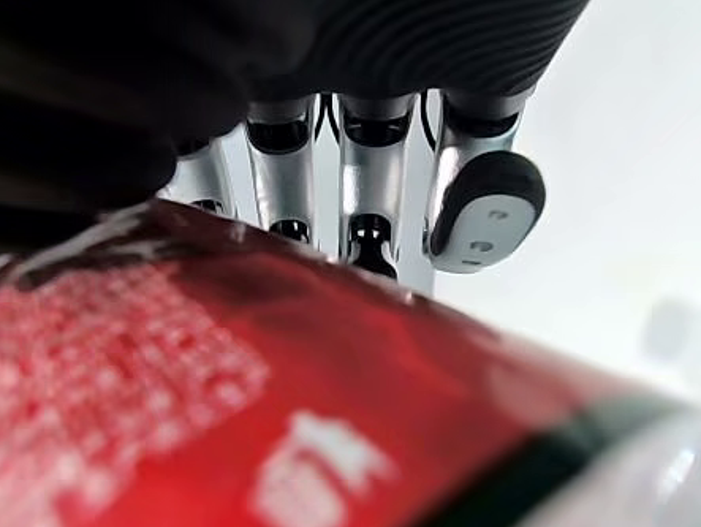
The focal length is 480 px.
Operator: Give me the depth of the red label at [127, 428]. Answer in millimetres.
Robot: 50
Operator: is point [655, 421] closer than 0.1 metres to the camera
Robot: Yes
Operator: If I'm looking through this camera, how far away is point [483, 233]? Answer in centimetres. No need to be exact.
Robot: 11
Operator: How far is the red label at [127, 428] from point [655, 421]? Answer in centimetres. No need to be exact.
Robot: 7
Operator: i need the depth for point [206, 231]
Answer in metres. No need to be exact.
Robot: 0.07
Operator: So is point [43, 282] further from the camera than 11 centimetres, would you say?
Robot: No
